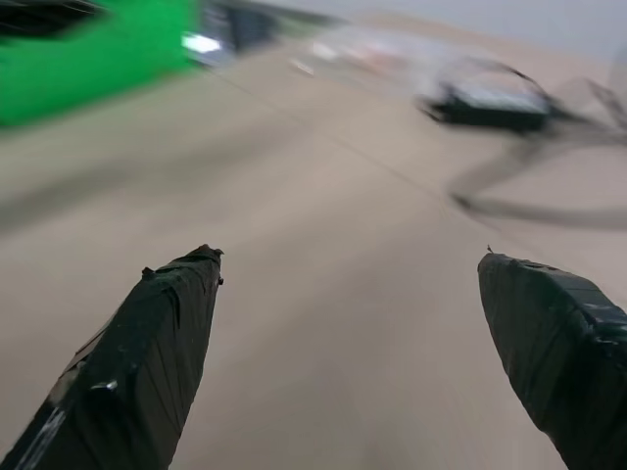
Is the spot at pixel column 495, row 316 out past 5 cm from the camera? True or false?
true
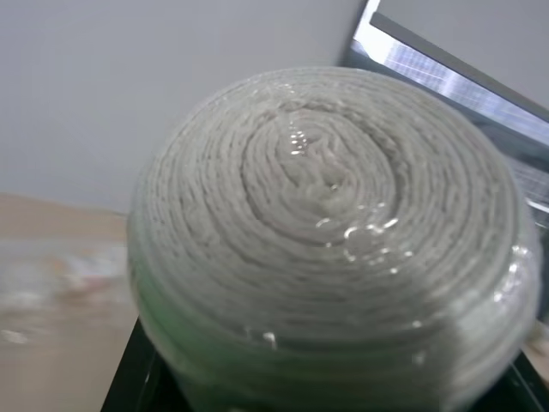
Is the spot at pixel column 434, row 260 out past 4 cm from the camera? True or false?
true
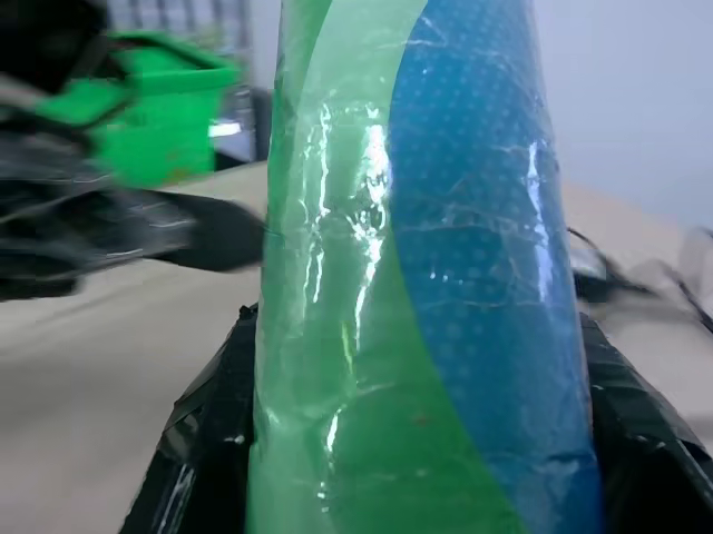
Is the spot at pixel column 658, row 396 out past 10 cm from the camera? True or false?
false
